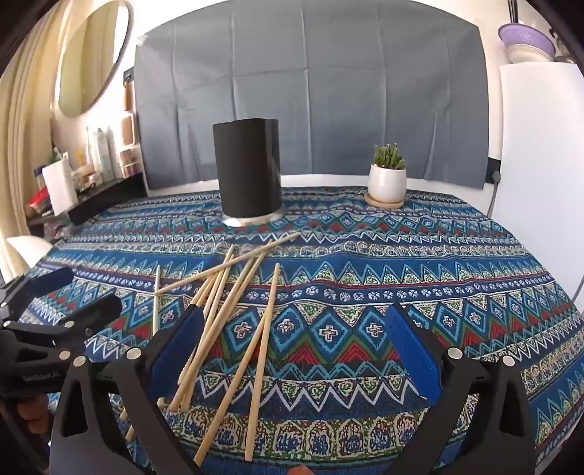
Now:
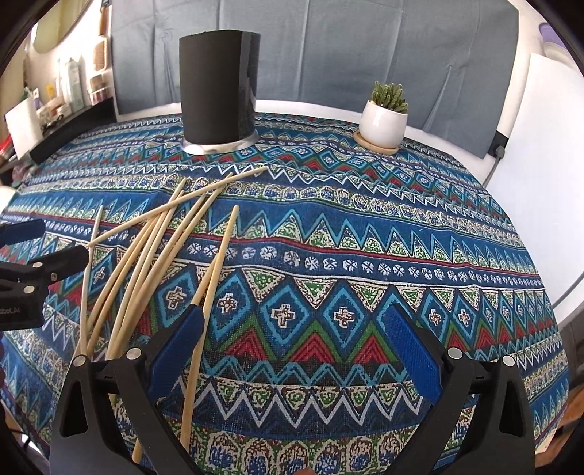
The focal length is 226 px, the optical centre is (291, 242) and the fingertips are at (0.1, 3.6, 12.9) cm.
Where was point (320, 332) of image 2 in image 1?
[358, 341]
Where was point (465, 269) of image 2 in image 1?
[471, 283]
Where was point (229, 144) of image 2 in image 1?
[263, 217]
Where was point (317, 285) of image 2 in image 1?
[351, 311]
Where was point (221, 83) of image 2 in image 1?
[253, 165]
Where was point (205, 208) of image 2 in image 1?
[256, 267]
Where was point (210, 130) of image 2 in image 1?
[245, 205]
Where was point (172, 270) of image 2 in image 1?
[237, 311]
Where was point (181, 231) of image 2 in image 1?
[239, 284]
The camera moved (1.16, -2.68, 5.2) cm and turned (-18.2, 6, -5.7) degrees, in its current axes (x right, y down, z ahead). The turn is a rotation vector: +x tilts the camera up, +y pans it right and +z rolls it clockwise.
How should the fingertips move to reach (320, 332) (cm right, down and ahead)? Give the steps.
In image 1: (358, 341)
Lens distortion: too large to triangulate
Depth ~ 12.6 cm
Right of the camera ~ 1.7 cm
Down from the camera ~ 5.3 cm
Offset = (right, down, depth) - fingertips = (1.7, 5.3, 12.6) - (0.1, 3.6, 12.9) = (1.6, 1.7, -0.3) cm
Between the fingers? maybe
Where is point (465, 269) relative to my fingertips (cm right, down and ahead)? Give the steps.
In image 1: (471, 283)
Lens distortion: too large to triangulate
Depth ~ 17.1 cm
Right of the camera ~ 17.2 cm
Down from the camera ~ 2.6 cm
Offset = (right, down, depth) - fingertips = (17.2, 2.6, 17.1) - (0.1, 3.6, 12.9) = (17.1, -1.0, 4.2) cm
Between the fingers? no
